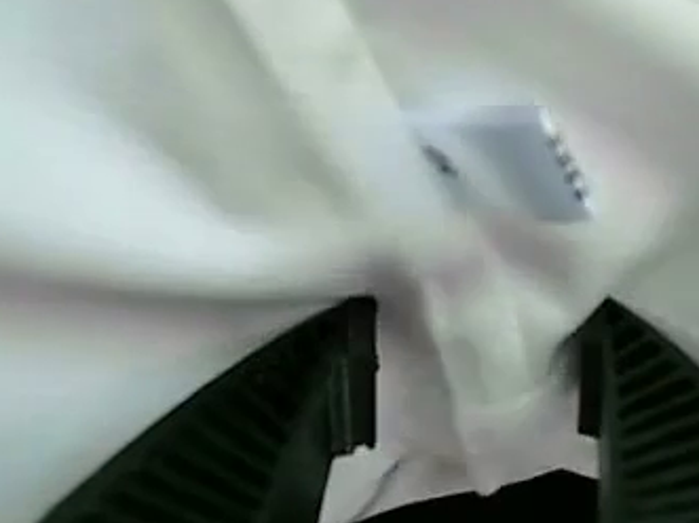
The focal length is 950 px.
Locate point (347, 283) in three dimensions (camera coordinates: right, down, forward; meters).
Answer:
(0.000, 0.003, 0.150)

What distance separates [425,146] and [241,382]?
0.043 m

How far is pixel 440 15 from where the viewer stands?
0.452 ft

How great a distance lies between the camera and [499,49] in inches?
5.45

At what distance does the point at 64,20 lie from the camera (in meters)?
0.144

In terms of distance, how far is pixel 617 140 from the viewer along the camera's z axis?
5.59 inches

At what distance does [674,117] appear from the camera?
0.452ft

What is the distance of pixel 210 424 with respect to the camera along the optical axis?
12.1 centimetres

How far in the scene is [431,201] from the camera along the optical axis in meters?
0.143

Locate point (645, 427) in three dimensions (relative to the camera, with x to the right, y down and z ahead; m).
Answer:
(0.036, 0.020, 0.115)

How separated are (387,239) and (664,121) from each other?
46 millimetres

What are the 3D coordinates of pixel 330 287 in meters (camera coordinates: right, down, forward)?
(-0.003, 0.004, 0.151)

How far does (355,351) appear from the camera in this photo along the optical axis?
14.3 cm

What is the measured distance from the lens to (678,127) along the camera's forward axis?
0.139 meters
